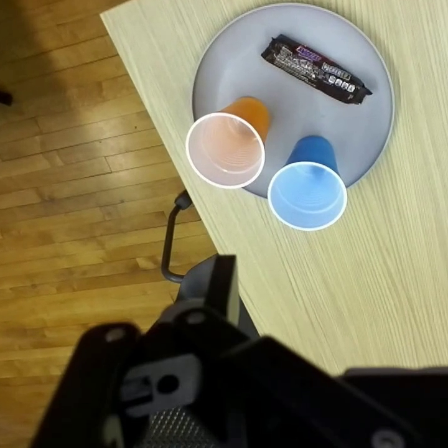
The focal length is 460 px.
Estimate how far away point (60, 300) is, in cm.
209.9
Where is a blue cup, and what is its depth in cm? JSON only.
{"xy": [308, 196], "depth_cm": 61.6}
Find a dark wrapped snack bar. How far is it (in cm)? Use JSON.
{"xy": [315, 68], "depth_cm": 55.9}
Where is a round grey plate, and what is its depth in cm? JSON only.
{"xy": [361, 140], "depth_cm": 60.6}
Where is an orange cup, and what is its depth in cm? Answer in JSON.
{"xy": [225, 150], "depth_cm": 58.7}
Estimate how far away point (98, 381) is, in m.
0.093
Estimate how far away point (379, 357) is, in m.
0.783
